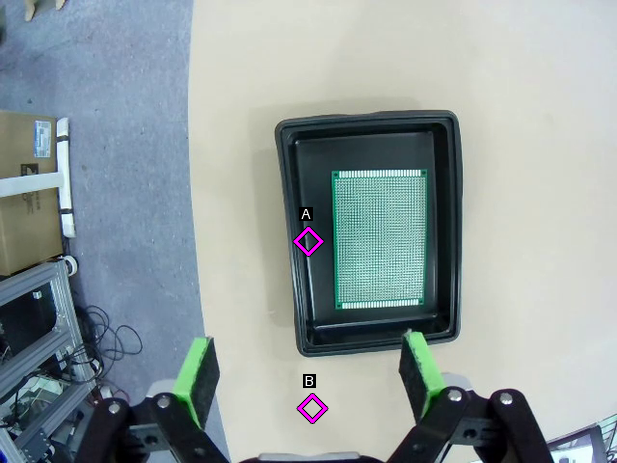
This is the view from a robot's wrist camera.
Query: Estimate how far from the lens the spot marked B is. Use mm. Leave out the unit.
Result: 328
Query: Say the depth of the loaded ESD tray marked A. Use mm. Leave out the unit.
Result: 286
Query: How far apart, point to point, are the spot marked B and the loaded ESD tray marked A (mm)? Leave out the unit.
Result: 178
